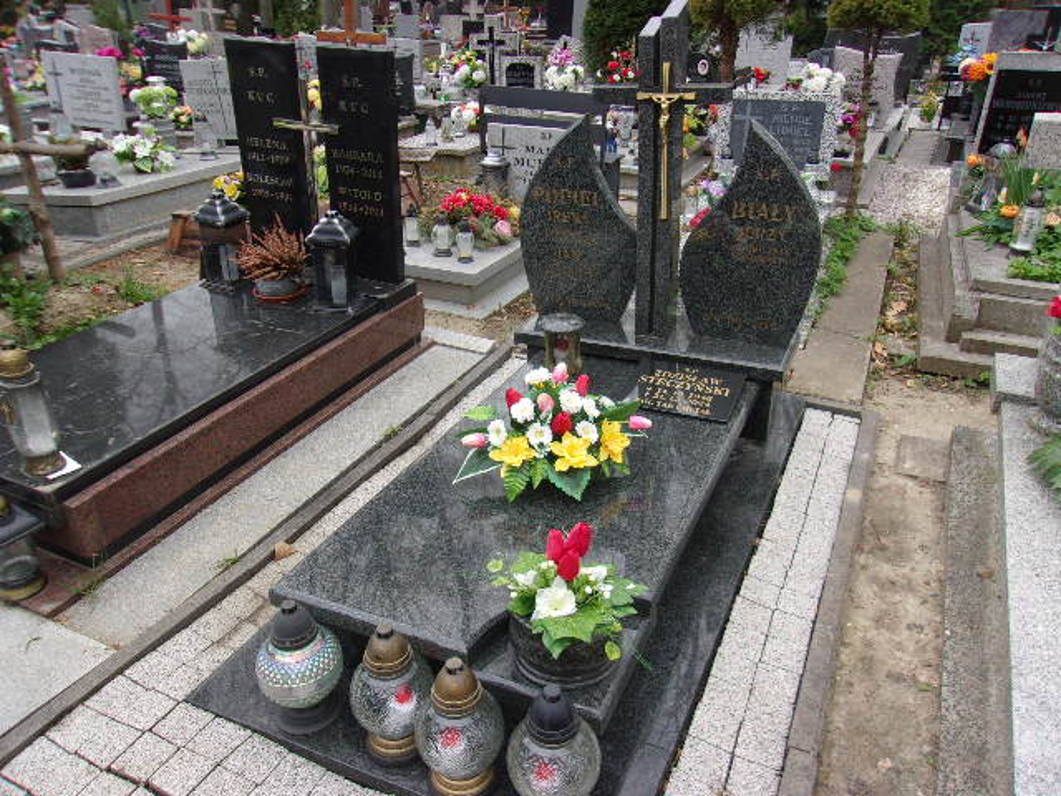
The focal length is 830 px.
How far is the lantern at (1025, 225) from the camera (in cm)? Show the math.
Opposite edges: (1042, 187), (1017, 255)
Physical size: about 33.8 cm
Size in pixels = sqrt((1042 - 1017)^2 + (255 - 187)^2) = 72 px
Distance = focal length * physical size / size in pixels = 830 * 33.8 / 72 = 389.6 cm
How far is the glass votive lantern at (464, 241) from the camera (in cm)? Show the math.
Opposite edges: (465, 218), (465, 263)
Physical size: about 22.6 cm
Size in pixels = 263 - 218 = 45 px
Distance = focal length * physical size / size in pixels = 830 * 22.6 / 45 = 416.8 cm
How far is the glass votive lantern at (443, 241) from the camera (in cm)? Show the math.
Opposite edges: (441, 220), (441, 257)
Physical size: about 20.0 cm
Size in pixels = 257 - 220 = 37 px
Distance = focal length * physical size / size in pixels = 830 * 20.0 / 37 = 448.6 cm
